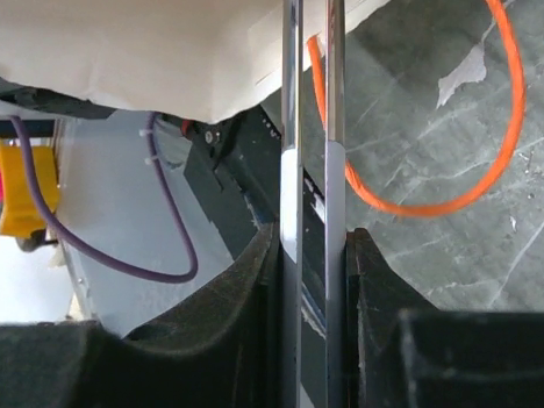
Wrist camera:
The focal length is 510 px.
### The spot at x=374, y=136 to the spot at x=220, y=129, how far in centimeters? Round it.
roughly 17 cm

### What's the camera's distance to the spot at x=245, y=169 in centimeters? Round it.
Looks like 40 cm.

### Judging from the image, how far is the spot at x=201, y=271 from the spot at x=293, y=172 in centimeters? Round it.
Roughly 37 cm.

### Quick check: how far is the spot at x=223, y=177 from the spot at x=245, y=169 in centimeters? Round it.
I'd say 3 cm.

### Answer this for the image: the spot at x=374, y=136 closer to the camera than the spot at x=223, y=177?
yes

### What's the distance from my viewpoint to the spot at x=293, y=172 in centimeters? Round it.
Looks like 13 cm.

